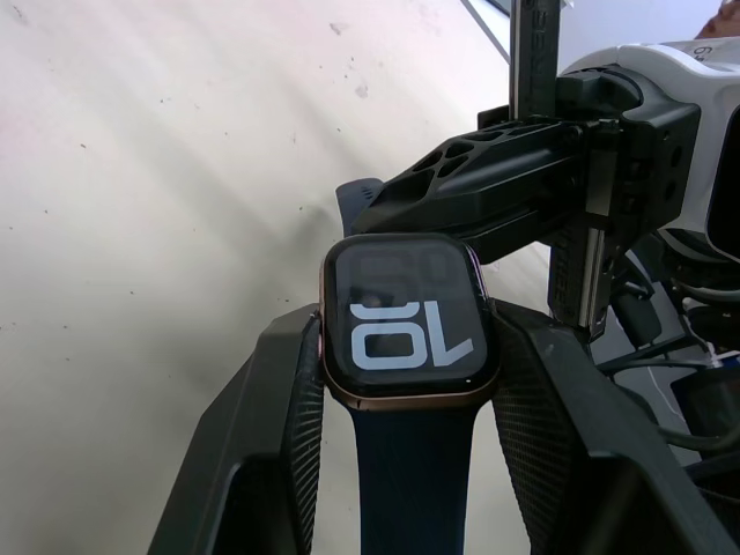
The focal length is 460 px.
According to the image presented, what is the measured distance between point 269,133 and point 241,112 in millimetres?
17

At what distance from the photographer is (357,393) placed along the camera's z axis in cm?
8.1

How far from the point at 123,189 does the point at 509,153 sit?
0.138 m

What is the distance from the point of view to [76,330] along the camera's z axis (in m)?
0.136

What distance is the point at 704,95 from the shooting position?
12.2cm

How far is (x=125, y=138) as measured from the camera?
17.7cm

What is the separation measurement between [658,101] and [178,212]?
0.167 meters

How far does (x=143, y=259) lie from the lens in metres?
0.160

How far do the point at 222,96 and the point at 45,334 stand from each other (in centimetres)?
14.2

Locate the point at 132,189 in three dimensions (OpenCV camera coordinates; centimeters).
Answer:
(-8.9, -3.3, 17.0)

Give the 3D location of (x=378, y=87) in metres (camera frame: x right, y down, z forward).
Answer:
(0.008, -0.137, 0.328)

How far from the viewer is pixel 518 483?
78 millimetres

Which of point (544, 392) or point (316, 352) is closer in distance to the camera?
point (544, 392)

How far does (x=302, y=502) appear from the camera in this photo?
0.066 meters

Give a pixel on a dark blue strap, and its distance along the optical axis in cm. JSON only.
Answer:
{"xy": [405, 480], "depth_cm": 8.8}

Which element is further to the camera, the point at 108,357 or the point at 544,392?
the point at 108,357

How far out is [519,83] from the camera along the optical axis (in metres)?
0.131

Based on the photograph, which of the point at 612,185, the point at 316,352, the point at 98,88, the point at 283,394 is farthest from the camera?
the point at 98,88
